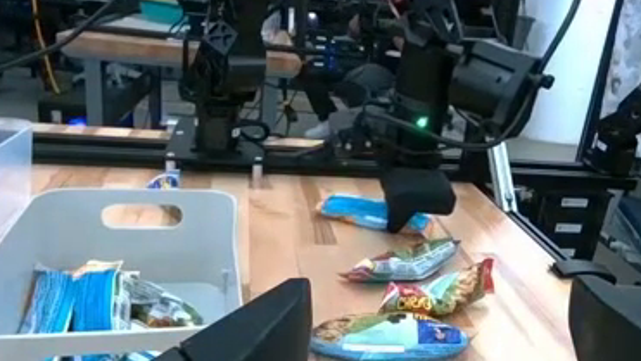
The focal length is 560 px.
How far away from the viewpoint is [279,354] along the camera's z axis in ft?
0.280

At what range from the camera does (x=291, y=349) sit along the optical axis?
0.299 feet

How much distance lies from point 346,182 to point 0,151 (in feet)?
1.262

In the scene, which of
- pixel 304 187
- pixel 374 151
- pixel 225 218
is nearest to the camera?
pixel 225 218

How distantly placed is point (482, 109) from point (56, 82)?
12.645 ft

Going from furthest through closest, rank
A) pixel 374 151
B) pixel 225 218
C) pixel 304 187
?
1. pixel 304 187
2. pixel 374 151
3. pixel 225 218

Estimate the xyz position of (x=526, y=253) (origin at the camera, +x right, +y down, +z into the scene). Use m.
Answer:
(0.222, 0.078, 0.580)

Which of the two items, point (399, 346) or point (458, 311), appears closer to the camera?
point (399, 346)

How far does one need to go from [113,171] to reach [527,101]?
50.4cm

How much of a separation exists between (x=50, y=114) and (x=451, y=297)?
2.534m

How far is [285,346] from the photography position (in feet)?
0.288

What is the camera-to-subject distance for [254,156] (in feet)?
2.453

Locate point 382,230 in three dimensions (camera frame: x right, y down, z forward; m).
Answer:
(0.069, 0.055, 0.609)

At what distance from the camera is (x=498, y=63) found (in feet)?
1.537

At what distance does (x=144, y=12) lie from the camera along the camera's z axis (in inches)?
106.26

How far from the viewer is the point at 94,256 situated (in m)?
0.448

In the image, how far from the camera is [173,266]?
0.464 metres

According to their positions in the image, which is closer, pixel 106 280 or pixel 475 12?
pixel 106 280

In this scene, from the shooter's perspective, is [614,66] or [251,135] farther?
[614,66]

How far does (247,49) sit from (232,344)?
25.73 inches

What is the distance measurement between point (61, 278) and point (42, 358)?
0.134 metres

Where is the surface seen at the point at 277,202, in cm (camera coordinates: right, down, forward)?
(-4.8, 2.7, 66.3)

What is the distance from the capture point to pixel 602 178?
80.8 centimetres
